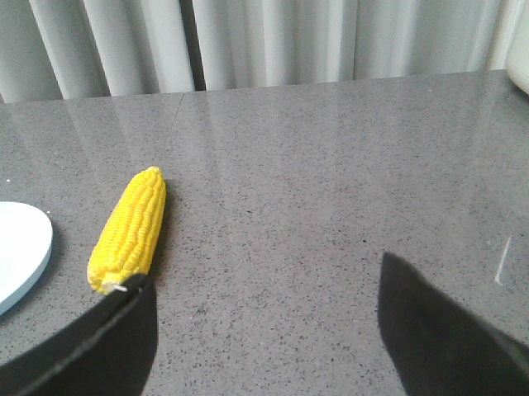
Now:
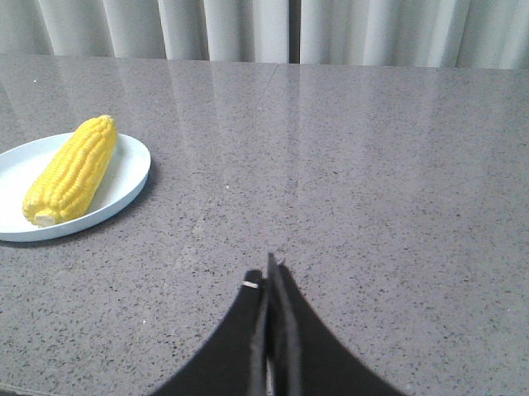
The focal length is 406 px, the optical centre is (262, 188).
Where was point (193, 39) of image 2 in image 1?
[89, 75]
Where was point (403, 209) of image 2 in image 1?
[315, 243]
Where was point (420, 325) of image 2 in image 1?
[339, 368]
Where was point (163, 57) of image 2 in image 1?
[58, 97]
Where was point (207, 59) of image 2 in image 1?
[107, 95]
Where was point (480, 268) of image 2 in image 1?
hidden
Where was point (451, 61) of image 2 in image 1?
[348, 74]
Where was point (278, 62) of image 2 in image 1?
[183, 91]
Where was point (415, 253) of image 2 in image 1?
[329, 290]
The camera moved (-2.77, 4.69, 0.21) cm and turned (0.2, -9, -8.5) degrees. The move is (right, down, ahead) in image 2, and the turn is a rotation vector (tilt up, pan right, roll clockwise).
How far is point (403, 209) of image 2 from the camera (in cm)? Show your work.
In image 1: (315, 243)
Lens distortion: small
With the camera's turn undone = (315, 243) rotated by (-0.2, 9, 8.5) degrees = (372, 259)
Shift in y = 259 - 209 = 50 px
Pixels from centre = 259 - 188 = 71 px
Depth = (focal length × move down - pixels from centre × move ahead) / shift = (406 × 4.69 - 71 × 0.21) / 50 = (1904.14 - 14.91) / 50 = 1889.23 / 50 = 37.8 cm
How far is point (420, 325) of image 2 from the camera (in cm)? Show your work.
In image 1: (339, 368)
Lens distortion: small
With the camera's turn undone = (339, 368) rotated by (-0.2, 9, 8.5) degrees = (378, 391)
Shift in y = 391 - 325 = 66 px
Pixels from centre = 391 - 188 = 203 px
Depth = (focal length × move down - pixels from centre × move ahead) / shift = (406 × 4.69 - 203 × 0.21) / 66 = (1904.14 - 42.63) / 66 = 1861.51 / 66 = 28.2 cm
